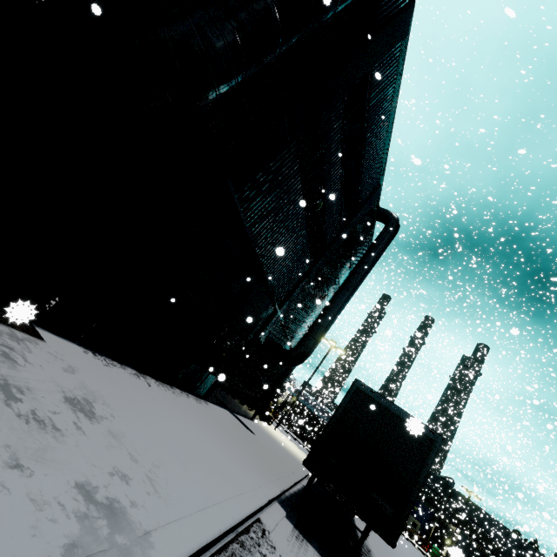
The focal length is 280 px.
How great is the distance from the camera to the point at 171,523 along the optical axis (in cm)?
296

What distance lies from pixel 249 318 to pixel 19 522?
6495 mm

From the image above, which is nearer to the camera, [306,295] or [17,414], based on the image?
[17,414]

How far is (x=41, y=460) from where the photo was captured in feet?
7.98

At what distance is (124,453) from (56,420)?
0.92 meters

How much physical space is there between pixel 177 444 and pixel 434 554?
5146 centimetres

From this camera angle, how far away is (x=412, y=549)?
2884cm

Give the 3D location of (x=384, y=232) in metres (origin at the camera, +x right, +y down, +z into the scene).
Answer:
(6.86, -2.97, 18.08)

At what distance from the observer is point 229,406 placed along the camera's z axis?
1443 centimetres

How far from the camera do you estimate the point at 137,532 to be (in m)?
2.55

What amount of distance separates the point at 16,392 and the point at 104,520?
168cm

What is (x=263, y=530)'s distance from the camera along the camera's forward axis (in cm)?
518

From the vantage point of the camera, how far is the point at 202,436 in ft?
22.0

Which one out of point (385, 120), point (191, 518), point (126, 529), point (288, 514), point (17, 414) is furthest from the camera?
point (385, 120)

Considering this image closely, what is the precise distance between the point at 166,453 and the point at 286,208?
7.99 m

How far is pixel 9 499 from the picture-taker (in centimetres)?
192

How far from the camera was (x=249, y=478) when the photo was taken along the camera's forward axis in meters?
6.60

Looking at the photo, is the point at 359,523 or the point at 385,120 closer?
the point at 385,120

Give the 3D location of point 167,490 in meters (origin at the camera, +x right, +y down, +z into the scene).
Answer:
(-1.40, 2.67, 3.51)

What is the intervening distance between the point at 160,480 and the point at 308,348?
11.8 m

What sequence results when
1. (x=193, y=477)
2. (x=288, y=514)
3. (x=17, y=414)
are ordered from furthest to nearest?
1. (x=288, y=514)
2. (x=193, y=477)
3. (x=17, y=414)

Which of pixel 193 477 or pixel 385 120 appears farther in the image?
pixel 385 120

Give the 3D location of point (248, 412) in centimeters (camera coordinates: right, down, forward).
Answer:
(-188, 843, 1745)
